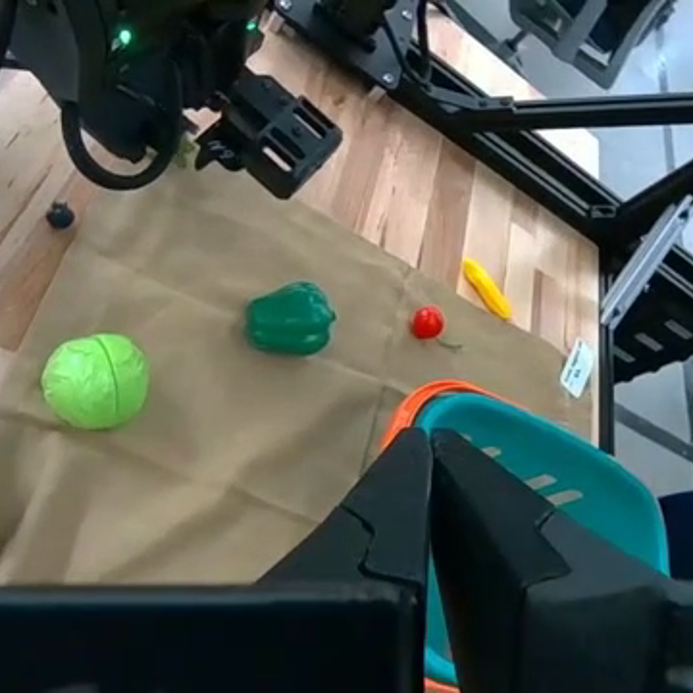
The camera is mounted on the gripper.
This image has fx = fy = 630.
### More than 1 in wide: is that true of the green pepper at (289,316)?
yes

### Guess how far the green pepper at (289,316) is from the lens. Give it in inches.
15.5

